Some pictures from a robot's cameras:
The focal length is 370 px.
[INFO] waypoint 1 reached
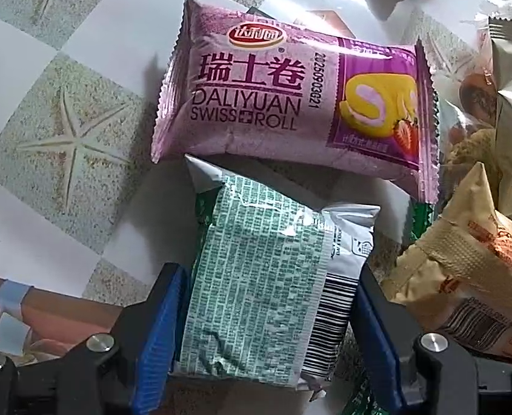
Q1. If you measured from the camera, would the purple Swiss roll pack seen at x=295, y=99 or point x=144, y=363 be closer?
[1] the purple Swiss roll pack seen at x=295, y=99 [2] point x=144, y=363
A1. 2

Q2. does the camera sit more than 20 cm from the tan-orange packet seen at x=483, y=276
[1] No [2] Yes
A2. 1

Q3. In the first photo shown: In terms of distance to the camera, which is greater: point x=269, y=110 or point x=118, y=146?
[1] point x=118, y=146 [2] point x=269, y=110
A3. 1

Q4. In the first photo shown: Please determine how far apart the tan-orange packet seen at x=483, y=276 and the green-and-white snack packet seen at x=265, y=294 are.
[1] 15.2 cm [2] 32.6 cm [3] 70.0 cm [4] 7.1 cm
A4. 4

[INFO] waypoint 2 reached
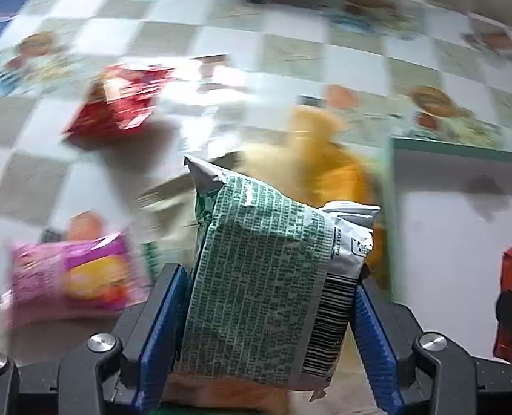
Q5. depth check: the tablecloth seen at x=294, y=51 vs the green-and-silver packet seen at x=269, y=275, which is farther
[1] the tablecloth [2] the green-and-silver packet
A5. 1

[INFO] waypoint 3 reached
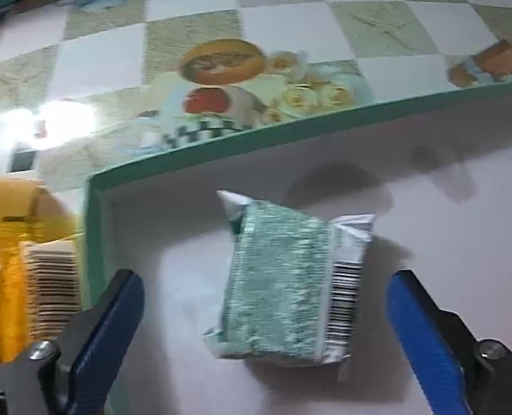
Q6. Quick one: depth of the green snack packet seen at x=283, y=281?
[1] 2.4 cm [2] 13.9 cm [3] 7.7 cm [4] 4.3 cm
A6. 2

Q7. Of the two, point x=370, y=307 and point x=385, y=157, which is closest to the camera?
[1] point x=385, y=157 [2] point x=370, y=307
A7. 2

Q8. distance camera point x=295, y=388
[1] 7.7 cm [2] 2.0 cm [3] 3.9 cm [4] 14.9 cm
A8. 4

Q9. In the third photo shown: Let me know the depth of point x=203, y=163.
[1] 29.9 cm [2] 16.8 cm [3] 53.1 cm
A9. 2

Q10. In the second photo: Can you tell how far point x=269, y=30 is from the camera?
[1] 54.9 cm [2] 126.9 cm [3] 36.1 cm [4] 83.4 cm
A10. 3

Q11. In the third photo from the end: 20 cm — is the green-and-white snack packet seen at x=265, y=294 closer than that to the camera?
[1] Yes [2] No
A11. 1

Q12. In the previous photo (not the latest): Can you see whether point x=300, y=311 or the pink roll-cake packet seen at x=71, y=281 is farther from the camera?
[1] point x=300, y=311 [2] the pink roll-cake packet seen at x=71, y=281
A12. 2

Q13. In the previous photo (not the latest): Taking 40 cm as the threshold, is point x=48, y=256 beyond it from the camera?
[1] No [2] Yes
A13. 1

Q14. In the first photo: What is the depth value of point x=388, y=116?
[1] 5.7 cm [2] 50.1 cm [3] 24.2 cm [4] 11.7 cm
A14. 4

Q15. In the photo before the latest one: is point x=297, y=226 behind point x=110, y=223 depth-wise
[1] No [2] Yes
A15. 1

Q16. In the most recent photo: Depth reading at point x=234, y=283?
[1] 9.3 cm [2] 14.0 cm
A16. 2

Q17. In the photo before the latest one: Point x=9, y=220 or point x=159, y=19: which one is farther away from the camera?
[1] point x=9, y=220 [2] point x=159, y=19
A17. 2

